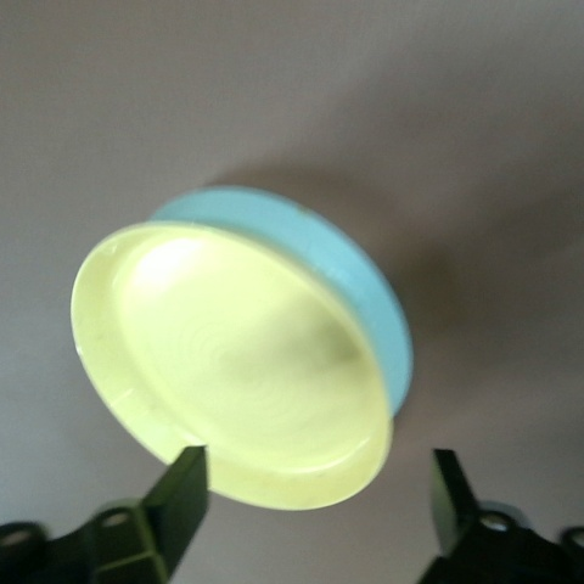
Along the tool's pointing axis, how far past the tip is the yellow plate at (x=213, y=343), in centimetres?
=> 8.0 cm
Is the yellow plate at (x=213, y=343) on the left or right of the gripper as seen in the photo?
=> left
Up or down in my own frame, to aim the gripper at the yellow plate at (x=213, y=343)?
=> up
